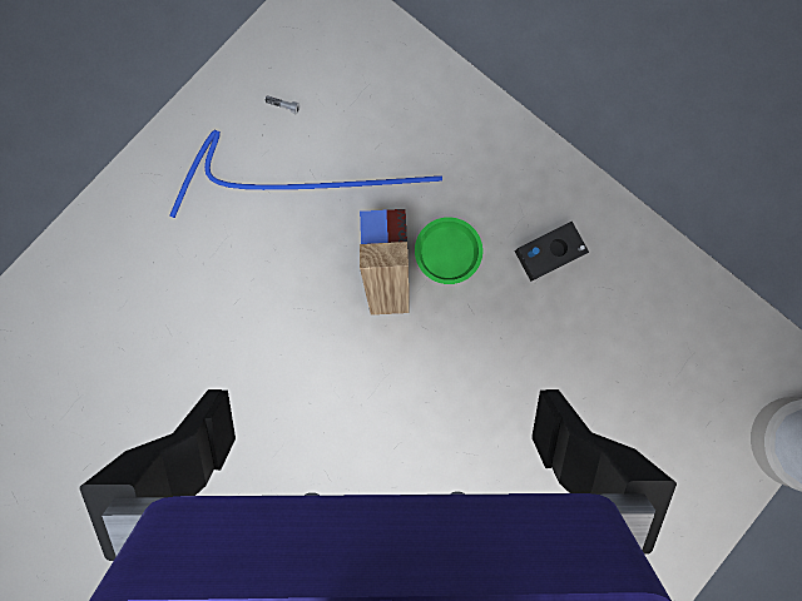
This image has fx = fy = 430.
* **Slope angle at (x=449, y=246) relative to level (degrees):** 0 deg
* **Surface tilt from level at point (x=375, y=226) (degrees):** 0 deg
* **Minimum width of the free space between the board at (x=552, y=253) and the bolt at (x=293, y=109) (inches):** 11.0 inches
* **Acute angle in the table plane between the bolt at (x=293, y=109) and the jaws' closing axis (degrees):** 18 deg
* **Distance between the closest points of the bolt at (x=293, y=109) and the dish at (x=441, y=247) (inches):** 7.4 inches
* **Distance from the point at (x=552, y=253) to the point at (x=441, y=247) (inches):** 4.5 inches
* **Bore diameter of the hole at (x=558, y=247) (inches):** 0.7 inches
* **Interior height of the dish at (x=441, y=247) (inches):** 0.3 inches
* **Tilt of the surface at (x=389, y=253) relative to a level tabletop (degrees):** 19 deg
